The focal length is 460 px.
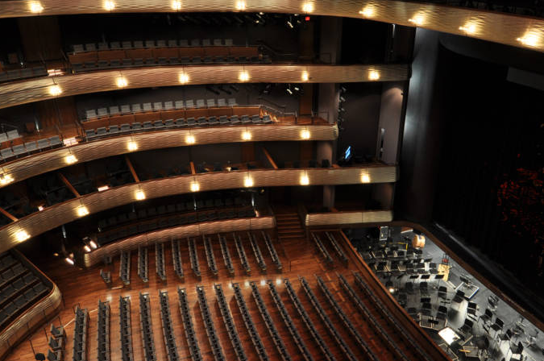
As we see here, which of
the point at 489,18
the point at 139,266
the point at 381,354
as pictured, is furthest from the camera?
the point at 139,266

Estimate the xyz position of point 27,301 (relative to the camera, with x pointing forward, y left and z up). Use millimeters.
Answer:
(11519, 6028, -2998)

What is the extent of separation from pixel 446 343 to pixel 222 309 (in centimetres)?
615

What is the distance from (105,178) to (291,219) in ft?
21.4

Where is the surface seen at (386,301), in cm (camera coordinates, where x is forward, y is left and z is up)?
(1282, -318, -337)

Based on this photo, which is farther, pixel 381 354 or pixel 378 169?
pixel 378 169

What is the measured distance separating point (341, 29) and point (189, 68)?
5.12 m

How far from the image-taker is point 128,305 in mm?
12362

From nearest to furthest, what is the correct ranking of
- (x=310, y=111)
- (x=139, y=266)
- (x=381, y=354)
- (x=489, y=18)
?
1. (x=489, y=18)
2. (x=381, y=354)
3. (x=139, y=266)
4. (x=310, y=111)

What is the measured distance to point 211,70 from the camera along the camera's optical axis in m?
14.7

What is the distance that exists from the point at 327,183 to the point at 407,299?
454 cm

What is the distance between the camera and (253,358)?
36.3 ft

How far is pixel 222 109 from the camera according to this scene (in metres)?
16.4

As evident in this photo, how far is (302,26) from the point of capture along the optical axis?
53.4 ft

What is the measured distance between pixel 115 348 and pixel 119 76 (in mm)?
7649

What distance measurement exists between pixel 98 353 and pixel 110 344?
713 millimetres

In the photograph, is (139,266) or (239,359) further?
(139,266)

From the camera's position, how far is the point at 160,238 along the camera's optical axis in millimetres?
15290

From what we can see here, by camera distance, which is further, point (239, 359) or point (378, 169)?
point (378, 169)

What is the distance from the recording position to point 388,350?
1128cm

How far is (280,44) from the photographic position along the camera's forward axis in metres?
16.7

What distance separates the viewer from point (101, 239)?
47.9 feet

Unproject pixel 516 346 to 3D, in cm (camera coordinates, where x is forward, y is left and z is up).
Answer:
(1202, -639, -433)
